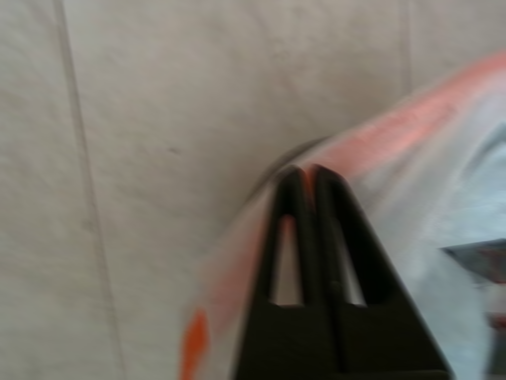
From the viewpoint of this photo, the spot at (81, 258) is three hundred seventy-nine millimetres away.
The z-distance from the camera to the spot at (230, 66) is three hundred seventy-eight millimetres.
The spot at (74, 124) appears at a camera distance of three hundred sixty-five millimetres.
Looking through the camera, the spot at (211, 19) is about three hundred seventy-three millimetres away.
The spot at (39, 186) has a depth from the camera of three hundred sixty-seven millimetres.
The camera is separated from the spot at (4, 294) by three hundred seventy-four millimetres.
